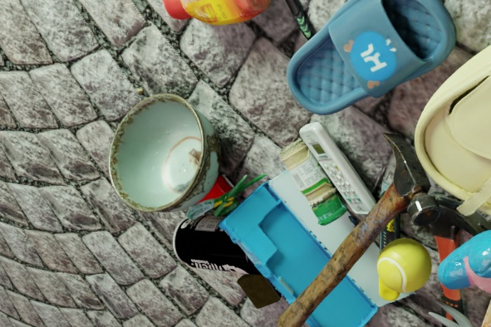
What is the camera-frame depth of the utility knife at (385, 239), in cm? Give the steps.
Edge pixels: (390, 220), (389, 301)
True size across the line of sight ≈ 10.3 cm
Size in the image = √((390 − 389)² + (301 − 220)²) = 81 px
Focal length ≈ 760 px
Distance from the camera = focal length × true size / size in the image = 760 × 10.3 / 81 = 96.6 cm
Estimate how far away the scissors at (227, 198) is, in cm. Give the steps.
Edge pixels: (188, 220), (266, 174)
True size across the line of sight ≈ 12.3 cm
Size in the image = √((266 − 188)² + (220 − 174)²) = 91 px
Distance from the camera = focal length × true size / size in the image = 760 × 12.3 / 91 = 102.7 cm
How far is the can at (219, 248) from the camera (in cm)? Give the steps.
Edge pixels: (176, 254), (253, 263)
True size across the line of sight ≈ 11.4 cm
Size in the image = √((253 − 176)² + (263 − 254)²) = 78 px
Distance from the camera = focal length × true size / size in the image = 760 × 11.4 / 78 = 111.1 cm
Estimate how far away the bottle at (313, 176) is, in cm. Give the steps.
Edge pixels: (289, 144), (336, 220)
True size across the line of sight ≈ 11.2 cm
Size in the image = √((336 − 289)² + (220 − 144)²) = 89 px
Distance from the camera = focal length × true size / size in the image = 760 × 11.2 / 89 = 95.6 cm
